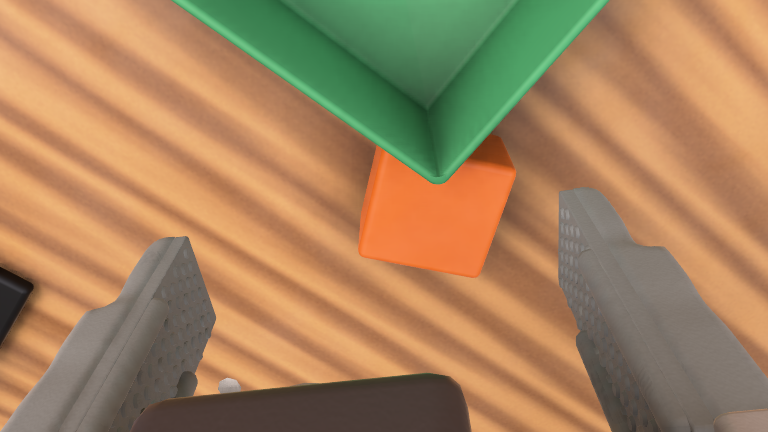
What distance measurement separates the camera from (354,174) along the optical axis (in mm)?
252

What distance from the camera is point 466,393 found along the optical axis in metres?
0.314

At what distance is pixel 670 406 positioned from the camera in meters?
0.087

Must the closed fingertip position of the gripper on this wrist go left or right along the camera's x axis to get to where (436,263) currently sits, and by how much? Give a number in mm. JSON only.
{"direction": "right", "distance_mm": 22}

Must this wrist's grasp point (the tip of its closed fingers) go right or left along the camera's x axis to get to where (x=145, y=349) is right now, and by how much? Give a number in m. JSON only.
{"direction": "left", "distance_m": 0.046}

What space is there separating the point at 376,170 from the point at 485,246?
52 mm

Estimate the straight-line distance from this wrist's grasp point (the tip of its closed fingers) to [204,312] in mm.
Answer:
49

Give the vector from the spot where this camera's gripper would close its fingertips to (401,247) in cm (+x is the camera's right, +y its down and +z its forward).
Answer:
(0.9, 0.1, 7.1)

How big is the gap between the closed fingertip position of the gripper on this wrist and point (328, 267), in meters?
0.121

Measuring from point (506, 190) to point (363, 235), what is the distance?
56 mm

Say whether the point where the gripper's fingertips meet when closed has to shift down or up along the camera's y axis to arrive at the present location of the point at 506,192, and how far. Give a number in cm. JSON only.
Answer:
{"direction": "up", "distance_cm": 2.0}

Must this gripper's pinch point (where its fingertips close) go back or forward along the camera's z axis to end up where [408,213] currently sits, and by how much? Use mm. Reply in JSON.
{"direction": "forward", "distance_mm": 63}

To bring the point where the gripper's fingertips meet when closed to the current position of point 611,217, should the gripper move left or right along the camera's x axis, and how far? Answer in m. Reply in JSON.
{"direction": "right", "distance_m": 0.053}

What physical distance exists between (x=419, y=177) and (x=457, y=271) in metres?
0.044

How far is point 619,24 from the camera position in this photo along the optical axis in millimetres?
221

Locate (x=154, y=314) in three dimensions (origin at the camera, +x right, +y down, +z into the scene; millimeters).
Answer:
(-49, 21, 127)

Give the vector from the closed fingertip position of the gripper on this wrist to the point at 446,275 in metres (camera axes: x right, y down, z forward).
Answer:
(0.031, 0.017, 0.119)

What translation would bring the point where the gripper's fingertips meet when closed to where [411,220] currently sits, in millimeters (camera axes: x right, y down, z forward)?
(12, -9, 65)

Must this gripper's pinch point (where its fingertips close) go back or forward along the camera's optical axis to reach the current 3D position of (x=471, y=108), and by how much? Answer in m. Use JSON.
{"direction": "forward", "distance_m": 0.033}

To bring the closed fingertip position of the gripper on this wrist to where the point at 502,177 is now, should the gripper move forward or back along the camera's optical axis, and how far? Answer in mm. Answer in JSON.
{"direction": "forward", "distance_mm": 56}
